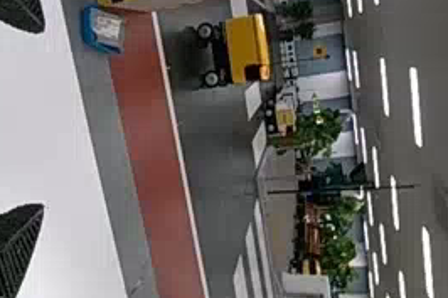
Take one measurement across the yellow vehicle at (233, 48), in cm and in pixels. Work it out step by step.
Real span ≈ 68.2 cm
Endpoints: (230, 20), (237, 82)
Span in pixels = √((237 - 230)² + (82 - 20)²) = 62 px
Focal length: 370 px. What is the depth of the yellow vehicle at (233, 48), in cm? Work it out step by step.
Distance from the camera = focal length × real span / span in pixels = 370 × 68.2 / 62 = 407.0 cm
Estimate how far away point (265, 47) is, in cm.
401.4
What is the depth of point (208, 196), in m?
3.876
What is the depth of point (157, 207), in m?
2.688
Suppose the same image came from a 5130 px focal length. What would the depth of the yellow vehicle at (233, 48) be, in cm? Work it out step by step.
Distance from the camera = focal length × real span / span in pixels = 5130 × 68.2 / 62 = 5643.0 cm
